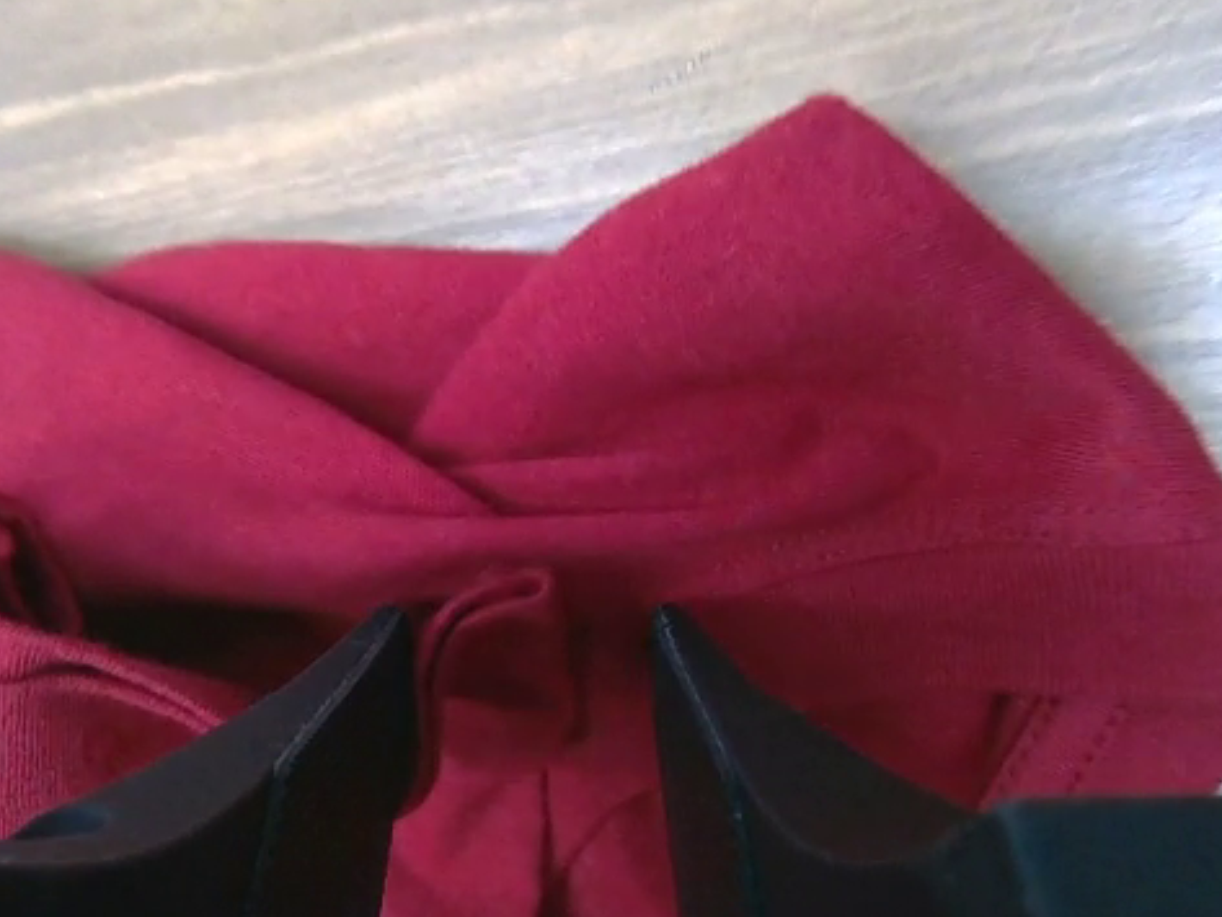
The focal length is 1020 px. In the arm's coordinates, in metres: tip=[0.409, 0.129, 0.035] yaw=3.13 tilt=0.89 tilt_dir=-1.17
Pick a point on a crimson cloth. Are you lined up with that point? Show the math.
Crimson cloth: at (55, 512)
Where the gripper would land, going straight down: (523, 627)
Error right in the image: about -0.084 m
Error up in the image: about 0.016 m
Image right, in the arm's axes = (cos(yaw), sin(yaw)) = (cos(3.13), sin(3.13)) = (-1.000, 0.012)
Image up, in the arm's axes = (-sin(yaw), cos(yaw)) = (-0.012, -1.000)
Move = error right * image right + error up * image up = -0.084 * (-1.000, 0.012) + 0.016 * (-0.012, -1.000) = (0.084, -0.017) m
New position = tip + move = (0.409, 0.129) + (0.084, -0.017) = (0.493, 0.112) m
Length of the move = sqrt(0.084^2 + (-0.017)^2) = 0.086 m
Lined up (within 0.02 m)? 0.086 >= 0.02, so no
